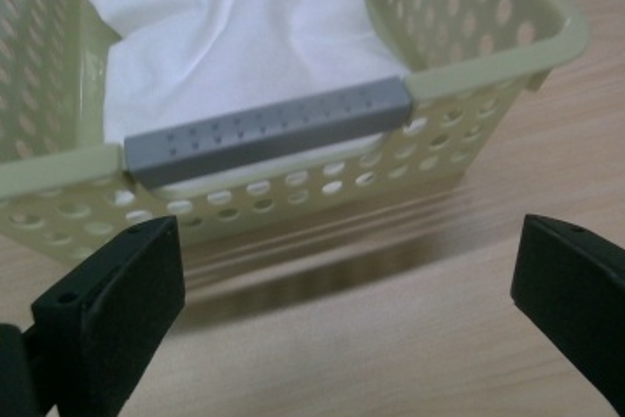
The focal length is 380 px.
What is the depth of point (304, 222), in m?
0.181
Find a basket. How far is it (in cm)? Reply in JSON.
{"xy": [37, 182], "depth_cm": 9.5}
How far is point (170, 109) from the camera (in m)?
0.188
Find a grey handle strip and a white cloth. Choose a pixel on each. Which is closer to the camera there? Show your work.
Grey handle strip: pixel (187, 150), depth ~ 9.9 cm
White cloth: pixel (215, 56), depth ~ 19.8 cm
Comparison: 9.9 < 19.8
Closer: grey handle strip
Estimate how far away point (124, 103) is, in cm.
19.5
